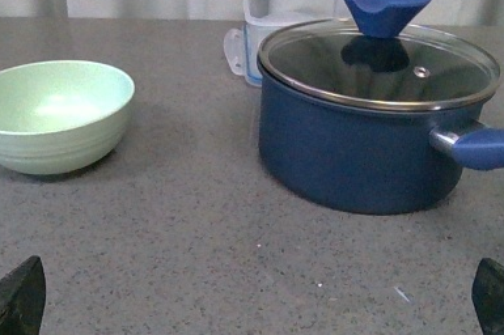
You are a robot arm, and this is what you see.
forward TCP travel left to the green bowl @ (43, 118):
34.1 cm.
lateral correction for the long handle @ (477, 147):
Right 14.7 cm.
side shift to align with the green bowl:
Left 15.4 cm.
remaining stroke from the gripper tips to the long handle @ (477, 147):
18.4 cm.
